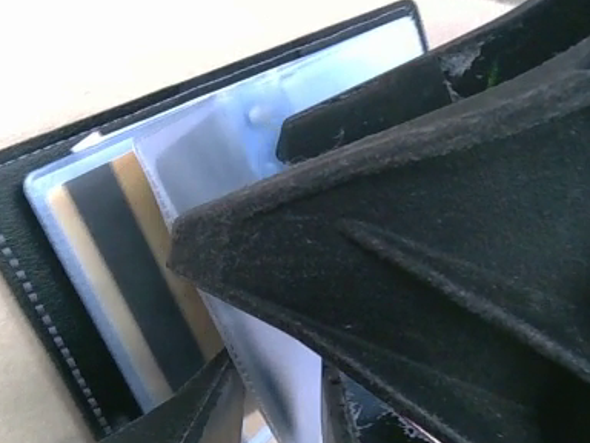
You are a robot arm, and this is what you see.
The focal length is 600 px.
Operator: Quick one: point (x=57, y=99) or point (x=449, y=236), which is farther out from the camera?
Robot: Point (x=57, y=99)
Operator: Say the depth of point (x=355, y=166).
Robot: 9.0cm
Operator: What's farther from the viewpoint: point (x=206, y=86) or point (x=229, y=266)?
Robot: Point (x=206, y=86)
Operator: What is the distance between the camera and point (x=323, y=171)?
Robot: 9.3cm
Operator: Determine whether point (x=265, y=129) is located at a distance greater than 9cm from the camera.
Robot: Yes
